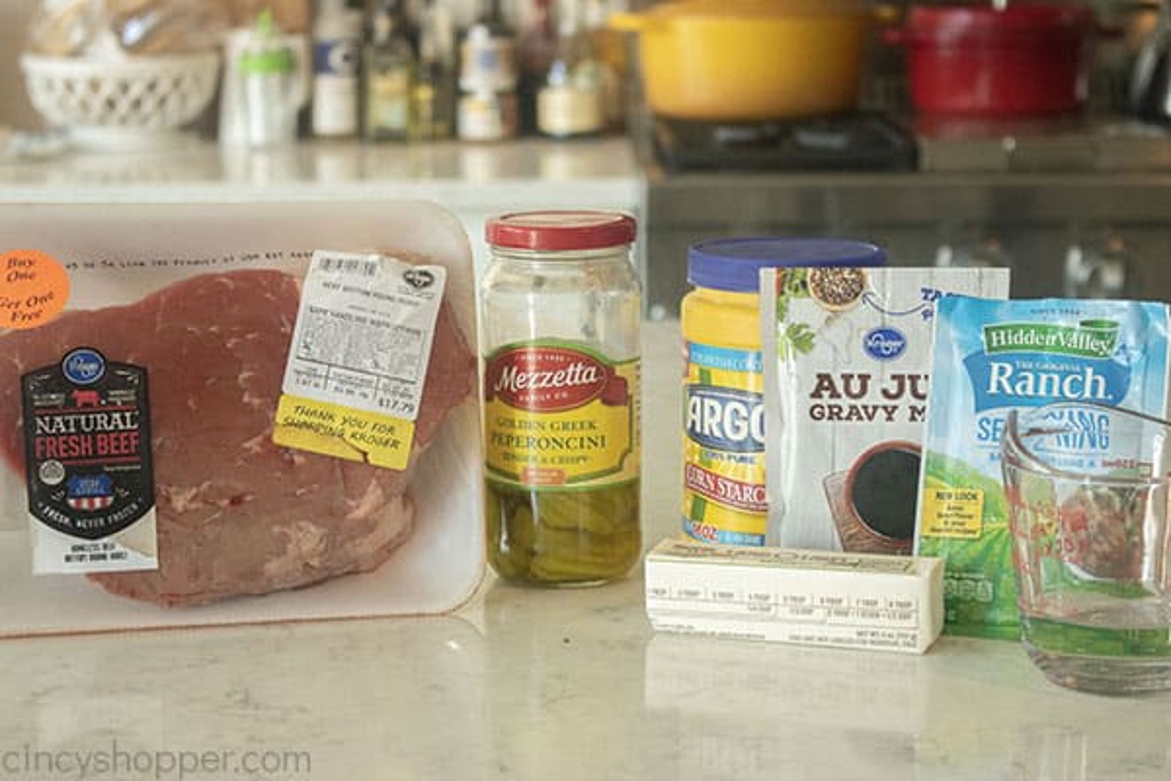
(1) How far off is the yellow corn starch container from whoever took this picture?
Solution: around 4.0 feet
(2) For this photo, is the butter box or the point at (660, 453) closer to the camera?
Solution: the butter box
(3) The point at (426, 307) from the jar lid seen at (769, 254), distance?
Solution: around 0.5 feet
